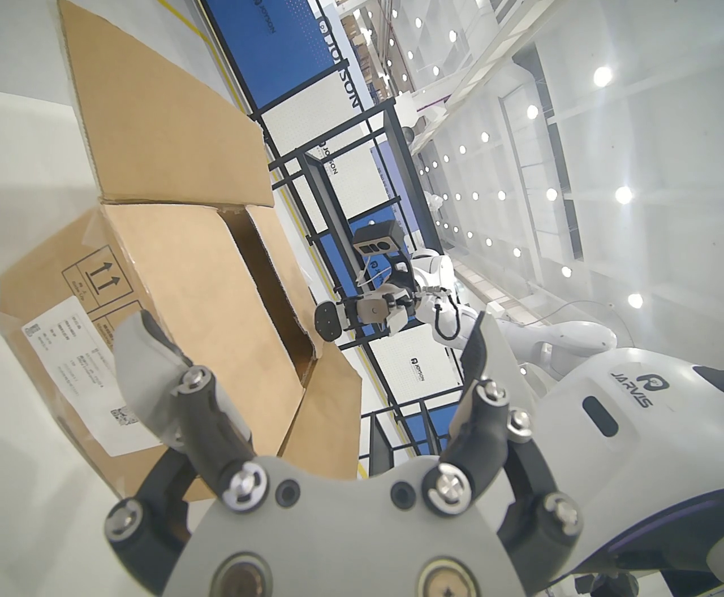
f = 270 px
The z-distance from the camera to the cardboard box seen at (48, 306) is 0.2 metres.
The distance of pixel (493, 137) from pixel (180, 187) is about 6.2 metres.
The estimated depth of the white label seen at (74, 367) from the camera is 0.2 metres.
Pixel (563, 51) is at a depth of 3.2 metres.
Relative to the camera, pixel (341, 224) sits at a depth of 1.3 metres.
